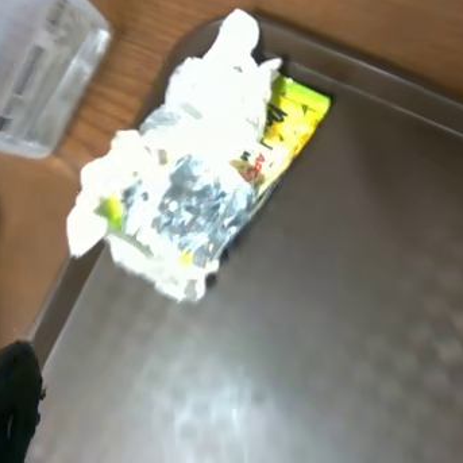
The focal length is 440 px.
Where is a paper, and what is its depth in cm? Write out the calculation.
Pixel: (191, 195)
Opposite edges: (120, 266), (257, 63)
Apparent span = sqrt((257 - 120)**2 + (266 - 63)**2) = 245 px
Actual span ~ 14.6 cm
Distance = focal length * actual span / apparent span = 440 * 14.6 / 245 = 26.2 cm
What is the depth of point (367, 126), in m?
0.262
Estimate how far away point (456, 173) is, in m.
0.248
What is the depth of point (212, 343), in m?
0.273
